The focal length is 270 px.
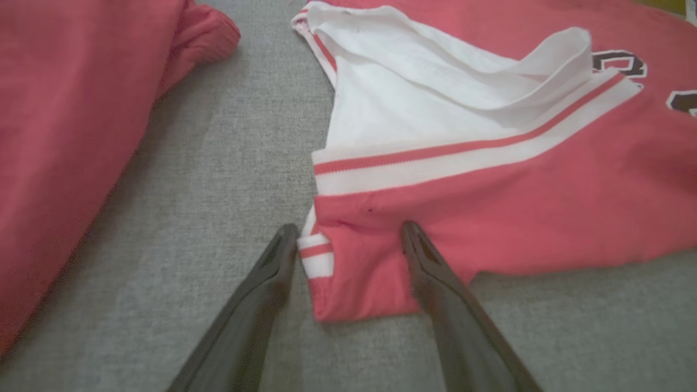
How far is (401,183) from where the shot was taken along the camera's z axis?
9.8 centimetres

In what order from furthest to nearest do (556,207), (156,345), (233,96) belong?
(233,96) > (556,207) > (156,345)

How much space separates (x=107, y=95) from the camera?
0.259 feet

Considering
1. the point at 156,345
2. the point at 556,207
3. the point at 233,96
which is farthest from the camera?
the point at 233,96

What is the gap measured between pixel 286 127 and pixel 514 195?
0.098m

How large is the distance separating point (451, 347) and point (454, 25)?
0.586ft

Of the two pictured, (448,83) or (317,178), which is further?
(448,83)

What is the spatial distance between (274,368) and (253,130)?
0.299 ft

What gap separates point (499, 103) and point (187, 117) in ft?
0.454

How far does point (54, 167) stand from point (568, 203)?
0.561 feet

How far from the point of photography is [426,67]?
0.125 metres

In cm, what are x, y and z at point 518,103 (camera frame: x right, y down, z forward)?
(7.4, -4.6, 11.5)

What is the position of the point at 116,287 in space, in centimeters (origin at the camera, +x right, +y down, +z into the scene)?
(-7.6, 2.6, 8.4)

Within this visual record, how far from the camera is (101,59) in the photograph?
77 mm

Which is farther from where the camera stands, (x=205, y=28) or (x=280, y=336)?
(x=205, y=28)

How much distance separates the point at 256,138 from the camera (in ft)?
0.370

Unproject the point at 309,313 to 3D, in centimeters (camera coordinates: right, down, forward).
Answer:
(-1.3, 3.5, 8.8)

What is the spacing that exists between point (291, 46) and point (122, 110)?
91 mm

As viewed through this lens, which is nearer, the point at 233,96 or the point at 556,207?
the point at 556,207

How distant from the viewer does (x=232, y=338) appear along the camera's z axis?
6.1 cm

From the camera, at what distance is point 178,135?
0.109 metres

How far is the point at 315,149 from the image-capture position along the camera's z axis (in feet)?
0.371

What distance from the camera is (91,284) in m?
0.083
